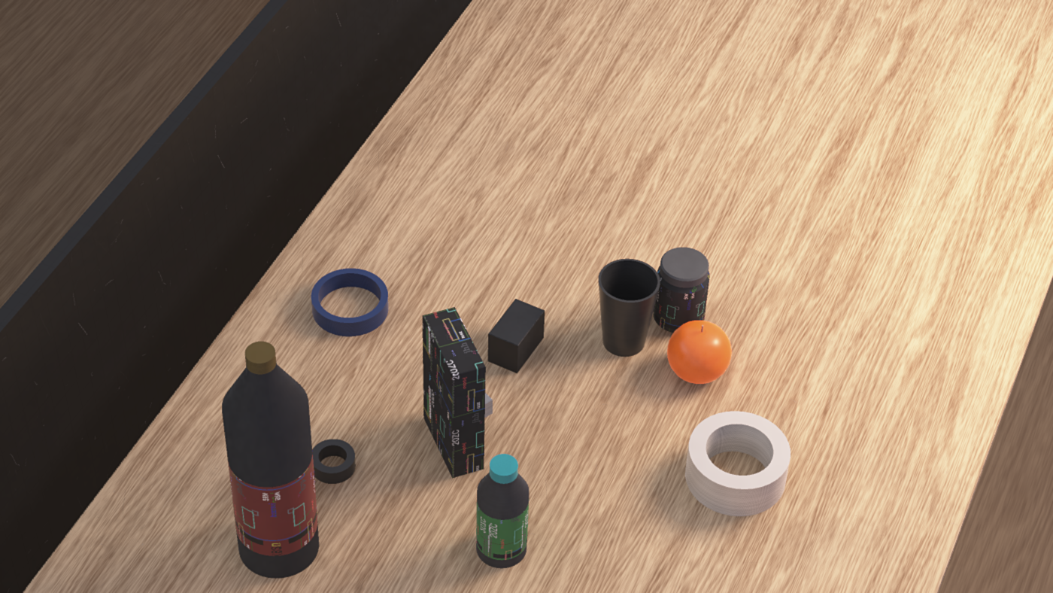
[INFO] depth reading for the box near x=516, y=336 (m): 2.40
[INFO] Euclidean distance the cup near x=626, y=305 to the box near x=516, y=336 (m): 0.14
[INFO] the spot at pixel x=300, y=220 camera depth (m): 2.88
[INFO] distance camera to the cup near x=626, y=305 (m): 2.37
